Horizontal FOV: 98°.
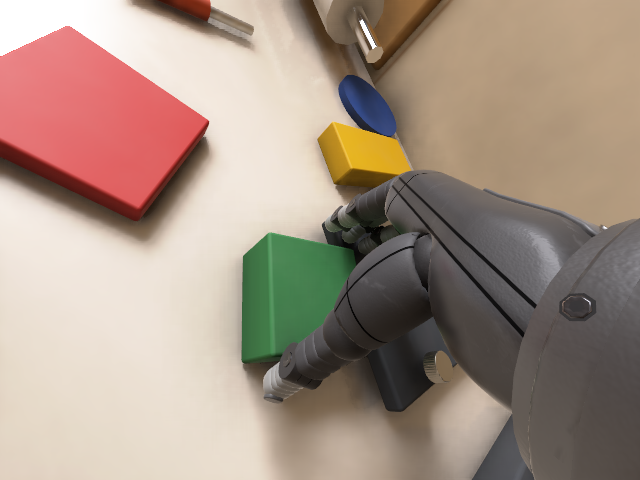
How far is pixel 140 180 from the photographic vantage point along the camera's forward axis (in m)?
0.14

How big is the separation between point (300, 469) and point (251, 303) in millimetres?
85

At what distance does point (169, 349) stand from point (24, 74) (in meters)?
0.14

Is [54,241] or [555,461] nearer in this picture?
[555,461]

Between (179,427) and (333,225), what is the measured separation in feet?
0.41

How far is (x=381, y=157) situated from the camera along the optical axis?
0.882 feet

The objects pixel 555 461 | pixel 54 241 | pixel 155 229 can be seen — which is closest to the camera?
pixel 555 461

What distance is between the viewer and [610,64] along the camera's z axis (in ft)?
0.74

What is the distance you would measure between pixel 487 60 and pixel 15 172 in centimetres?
38.3

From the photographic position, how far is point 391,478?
16.7 cm

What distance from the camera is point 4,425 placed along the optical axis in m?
0.09

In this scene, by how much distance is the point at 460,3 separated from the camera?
306 millimetres

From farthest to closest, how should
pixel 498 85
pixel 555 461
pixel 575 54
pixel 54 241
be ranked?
pixel 498 85 > pixel 575 54 > pixel 54 241 > pixel 555 461

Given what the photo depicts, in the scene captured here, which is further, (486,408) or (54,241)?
(486,408)

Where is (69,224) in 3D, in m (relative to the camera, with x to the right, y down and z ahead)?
(-0.110, -0.007, 0.123)

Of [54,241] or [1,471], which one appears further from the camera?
[54,241]

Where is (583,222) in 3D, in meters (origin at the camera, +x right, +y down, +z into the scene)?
(0.052, -0.003, 0.055)

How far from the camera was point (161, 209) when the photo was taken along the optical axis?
0.15 m

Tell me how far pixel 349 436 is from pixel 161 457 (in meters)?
0.10

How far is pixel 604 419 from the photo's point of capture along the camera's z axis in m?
0.03

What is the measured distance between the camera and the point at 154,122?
153 millimetres

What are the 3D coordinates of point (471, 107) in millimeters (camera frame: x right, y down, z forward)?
(165, -145, 306)

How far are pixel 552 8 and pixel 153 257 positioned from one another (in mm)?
379
